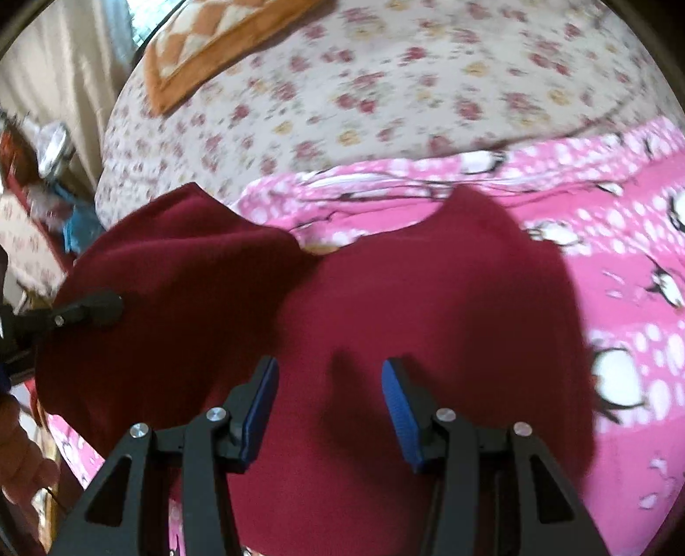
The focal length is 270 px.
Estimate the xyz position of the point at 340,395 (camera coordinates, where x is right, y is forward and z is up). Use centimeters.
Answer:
(-0.1, 11.8, -5.5)

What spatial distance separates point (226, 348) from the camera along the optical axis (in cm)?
13.8

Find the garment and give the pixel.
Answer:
[427,310]

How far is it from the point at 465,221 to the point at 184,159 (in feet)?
1.586

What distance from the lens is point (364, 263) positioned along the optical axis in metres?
0.179

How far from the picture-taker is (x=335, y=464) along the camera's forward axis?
0.310 ft

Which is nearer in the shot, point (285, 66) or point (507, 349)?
point (507, 349)

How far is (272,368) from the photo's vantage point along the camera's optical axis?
0.341ft

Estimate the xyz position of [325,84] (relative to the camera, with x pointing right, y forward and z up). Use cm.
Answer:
(-1.8, 28.4, 25.4)

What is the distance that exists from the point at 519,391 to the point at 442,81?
0.993 ft

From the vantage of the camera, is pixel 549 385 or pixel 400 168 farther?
pixel 400 168

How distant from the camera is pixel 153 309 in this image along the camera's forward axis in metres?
0.110

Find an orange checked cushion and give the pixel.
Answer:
[217,42]

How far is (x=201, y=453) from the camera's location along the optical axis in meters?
0.054

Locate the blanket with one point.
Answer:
[623, 266]

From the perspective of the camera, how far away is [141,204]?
502mm

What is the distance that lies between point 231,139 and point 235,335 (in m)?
0.334

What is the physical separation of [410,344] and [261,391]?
73mm

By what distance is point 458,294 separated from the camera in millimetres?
135

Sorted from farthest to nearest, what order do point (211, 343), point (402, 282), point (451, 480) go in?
point (402, 282) → point (211, 343) → point (451, 480)
